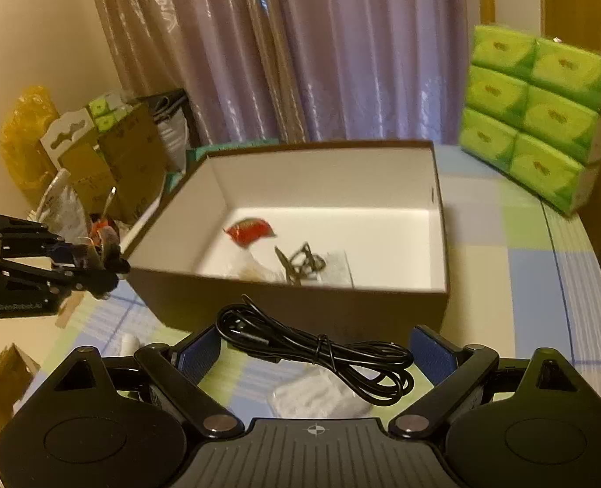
Locate the checked desk with one point. (Use "not visible" if it's out of view.)
=> (531, 272)
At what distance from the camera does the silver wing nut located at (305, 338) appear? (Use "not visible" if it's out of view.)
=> not visible
